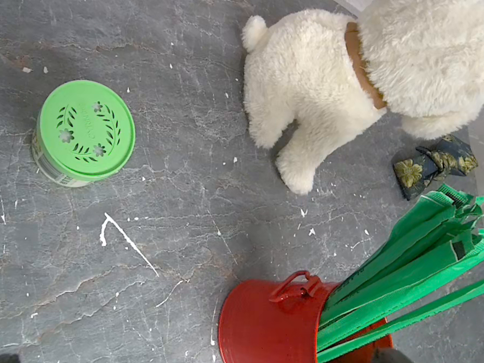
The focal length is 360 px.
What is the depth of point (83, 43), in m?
0.320
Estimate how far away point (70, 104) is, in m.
0.251
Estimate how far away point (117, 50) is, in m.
0.337
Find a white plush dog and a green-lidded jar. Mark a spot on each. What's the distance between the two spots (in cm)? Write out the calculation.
White plush dog: at (427, 45), depth ~ 29.3 cm
Green-lidded jar: at (84, 138), depth ~ 25.2 cm
Offset across the image ~ 27.4 cm
Depth offset = 29.3 - 25.2 = 4.1 cm
Total distance = sqrt(offset across the image**2 + depth offset**2) = sqrt(27.4**2 + 4.1**2) = 27.7 cm
